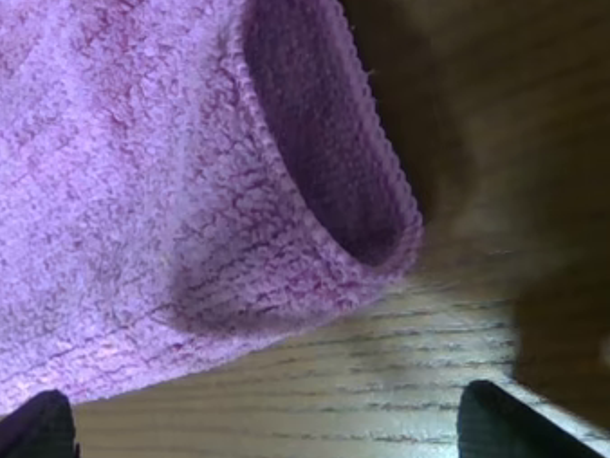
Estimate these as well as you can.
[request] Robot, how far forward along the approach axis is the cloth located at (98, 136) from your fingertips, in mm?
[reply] approximately 76 mm
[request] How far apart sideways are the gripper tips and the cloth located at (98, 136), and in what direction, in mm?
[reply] 41 mm to the left
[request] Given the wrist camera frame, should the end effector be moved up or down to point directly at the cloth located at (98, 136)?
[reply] up
